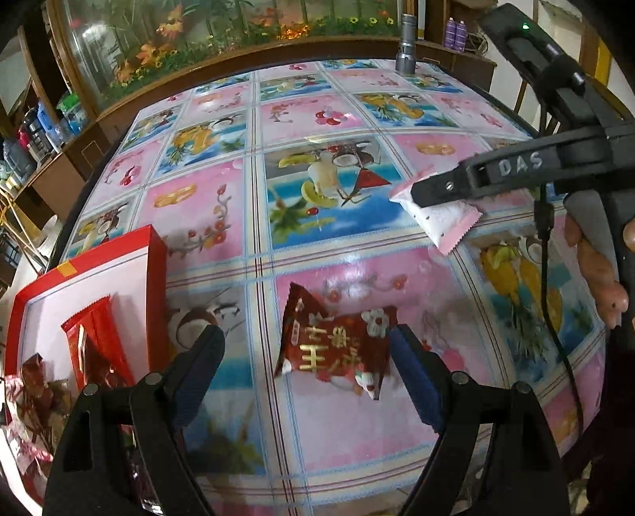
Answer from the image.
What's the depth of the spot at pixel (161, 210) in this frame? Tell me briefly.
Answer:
The spot at pixel (161, 210) has a depth from the camera of 8.5 inches.
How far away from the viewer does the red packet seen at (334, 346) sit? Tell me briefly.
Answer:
The red packet seen at (334, 346) appears at a camera distance of 4.8 inches.
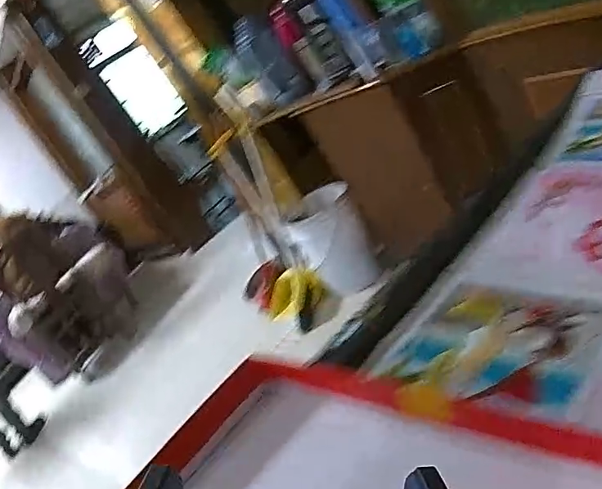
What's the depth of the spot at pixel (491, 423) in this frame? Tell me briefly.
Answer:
The spot at pixel (491, 423) has a depth from the camera of 7.7 inches.
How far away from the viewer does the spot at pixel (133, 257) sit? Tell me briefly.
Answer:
The spot at pixel (133, 257) appears at a camera distance of 174.3 inches.
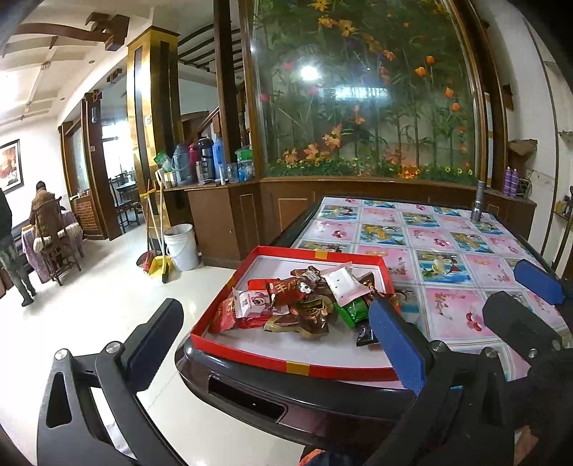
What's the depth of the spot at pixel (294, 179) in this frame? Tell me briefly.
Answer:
The spot at pixel (294, 179) has a depth from the camera of 61.3 inches.
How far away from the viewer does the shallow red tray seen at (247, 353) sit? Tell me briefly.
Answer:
The shallow red tray seen at (247, 353) appears at a camera distance of 8.6 inches.
